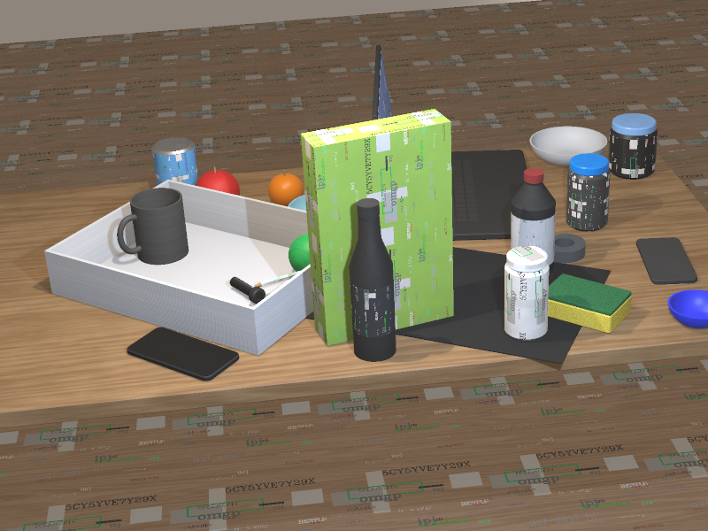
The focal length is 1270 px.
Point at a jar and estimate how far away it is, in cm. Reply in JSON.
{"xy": [588, 192], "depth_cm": 205.9}
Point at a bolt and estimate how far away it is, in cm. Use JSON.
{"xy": [249, 289], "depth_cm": 193.1}
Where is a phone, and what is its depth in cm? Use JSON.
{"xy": [665, 261], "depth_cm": 197.6}
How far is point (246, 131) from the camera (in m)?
5.092
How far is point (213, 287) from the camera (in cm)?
198.1
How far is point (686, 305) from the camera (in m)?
1.847
